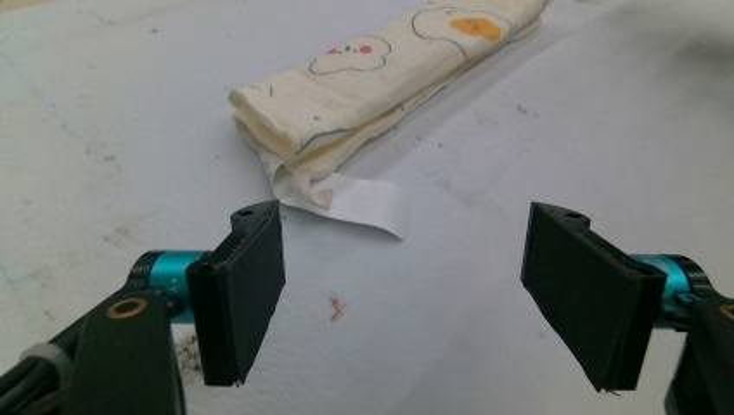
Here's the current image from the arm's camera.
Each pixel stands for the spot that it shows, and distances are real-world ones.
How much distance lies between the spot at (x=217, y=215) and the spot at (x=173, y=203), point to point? Around 24 mm.
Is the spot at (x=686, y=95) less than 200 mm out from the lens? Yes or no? no
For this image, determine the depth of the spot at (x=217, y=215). The spot at (x=217, y=215) sits about 186 mm away.
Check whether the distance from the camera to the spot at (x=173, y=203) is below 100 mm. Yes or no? no
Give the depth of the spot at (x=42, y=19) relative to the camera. About 291 mm from the camera.
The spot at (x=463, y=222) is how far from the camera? Depth: 193 mm.
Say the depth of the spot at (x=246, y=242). I'd say 81 mm.
